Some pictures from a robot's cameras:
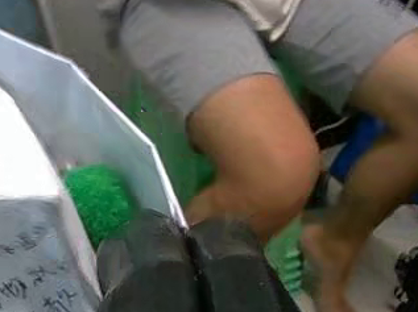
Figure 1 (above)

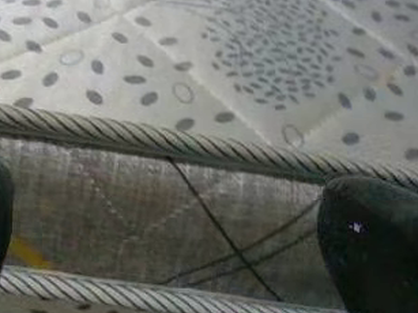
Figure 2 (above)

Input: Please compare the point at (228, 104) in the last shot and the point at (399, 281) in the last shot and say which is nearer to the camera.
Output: point at (399, 281) in the last shot
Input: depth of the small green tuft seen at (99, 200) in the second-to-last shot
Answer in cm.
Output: 11.4
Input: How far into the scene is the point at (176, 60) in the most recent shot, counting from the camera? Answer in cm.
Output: 24.4
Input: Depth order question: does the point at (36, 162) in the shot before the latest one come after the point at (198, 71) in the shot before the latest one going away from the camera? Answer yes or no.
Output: No.
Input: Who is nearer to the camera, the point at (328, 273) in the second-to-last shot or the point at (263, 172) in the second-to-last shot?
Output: point at (263, 172) in the second-to-last shot
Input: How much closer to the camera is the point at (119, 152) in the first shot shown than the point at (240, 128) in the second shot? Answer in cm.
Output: 11.3
